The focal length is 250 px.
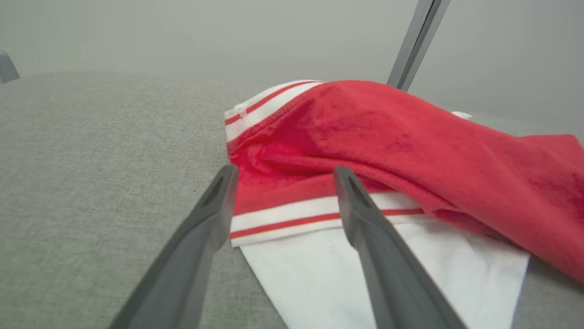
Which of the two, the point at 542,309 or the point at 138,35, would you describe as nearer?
the point at 542,309

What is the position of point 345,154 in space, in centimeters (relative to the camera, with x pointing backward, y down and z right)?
(-14.8, -0.6, 3.2)

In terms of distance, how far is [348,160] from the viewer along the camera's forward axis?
14.9cm

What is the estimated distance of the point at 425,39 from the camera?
0.557 metres

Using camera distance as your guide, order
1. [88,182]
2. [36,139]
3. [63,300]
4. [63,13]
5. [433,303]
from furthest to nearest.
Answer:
[63,13] → [36,139] → [88,182] → [63,300] → [433,303]

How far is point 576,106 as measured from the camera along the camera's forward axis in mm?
636

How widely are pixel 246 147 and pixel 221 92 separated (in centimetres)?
15.6

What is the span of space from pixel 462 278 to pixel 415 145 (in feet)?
0.259

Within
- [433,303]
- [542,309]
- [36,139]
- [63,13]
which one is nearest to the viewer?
[433,303]

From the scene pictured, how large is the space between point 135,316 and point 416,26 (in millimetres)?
662

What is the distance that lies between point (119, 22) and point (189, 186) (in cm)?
58.0

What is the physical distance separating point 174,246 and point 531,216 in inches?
6.68

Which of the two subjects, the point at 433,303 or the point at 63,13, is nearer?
the point at 433,303

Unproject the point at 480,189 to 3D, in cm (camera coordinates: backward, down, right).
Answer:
(-13.3, 1.4, 10.1)

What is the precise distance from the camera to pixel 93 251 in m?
0.135

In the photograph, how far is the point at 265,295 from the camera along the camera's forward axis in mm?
129

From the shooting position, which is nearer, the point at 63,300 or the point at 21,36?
the point at 63,300

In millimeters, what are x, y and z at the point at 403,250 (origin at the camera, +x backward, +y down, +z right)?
(-67, 23, 30)

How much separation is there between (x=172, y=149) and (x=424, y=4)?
580 millimetres

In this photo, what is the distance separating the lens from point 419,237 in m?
0.159

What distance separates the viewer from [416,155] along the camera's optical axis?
0.139 metres

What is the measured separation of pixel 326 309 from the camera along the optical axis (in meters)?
0.126

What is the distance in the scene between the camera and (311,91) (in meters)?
0.157
